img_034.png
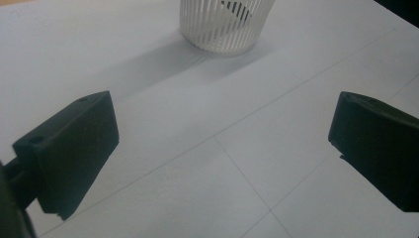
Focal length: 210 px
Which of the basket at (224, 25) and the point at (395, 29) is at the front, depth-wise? basket at (224, 25)
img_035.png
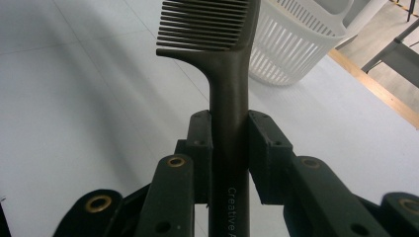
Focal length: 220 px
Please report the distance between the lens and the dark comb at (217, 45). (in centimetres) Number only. 8.9
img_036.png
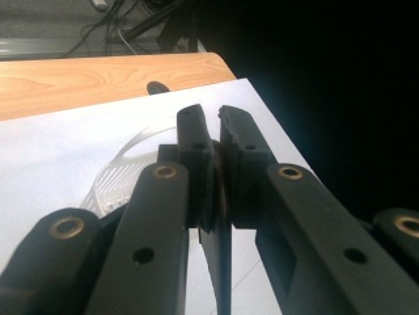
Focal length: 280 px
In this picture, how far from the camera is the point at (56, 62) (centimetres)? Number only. 39.8
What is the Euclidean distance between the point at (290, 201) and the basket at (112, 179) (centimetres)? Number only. 24.3
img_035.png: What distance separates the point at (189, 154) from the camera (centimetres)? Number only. 7.4
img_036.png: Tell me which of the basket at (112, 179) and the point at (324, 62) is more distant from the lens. point at (324, 62)
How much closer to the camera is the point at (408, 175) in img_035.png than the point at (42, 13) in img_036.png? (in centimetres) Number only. 95.8
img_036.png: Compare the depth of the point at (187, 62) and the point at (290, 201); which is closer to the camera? point at (290, 201)
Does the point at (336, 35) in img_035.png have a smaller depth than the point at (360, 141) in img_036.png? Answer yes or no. yes
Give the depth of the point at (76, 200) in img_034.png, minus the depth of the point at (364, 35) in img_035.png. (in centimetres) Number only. -194.8
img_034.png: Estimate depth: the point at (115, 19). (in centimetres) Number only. 30.9
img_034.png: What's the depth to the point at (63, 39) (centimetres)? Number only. 26.9
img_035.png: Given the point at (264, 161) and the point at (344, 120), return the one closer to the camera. point at (264, 161)
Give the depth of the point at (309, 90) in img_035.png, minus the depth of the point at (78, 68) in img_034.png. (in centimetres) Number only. 8.6
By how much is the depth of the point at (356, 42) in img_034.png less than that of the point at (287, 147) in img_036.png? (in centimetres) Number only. 22.5
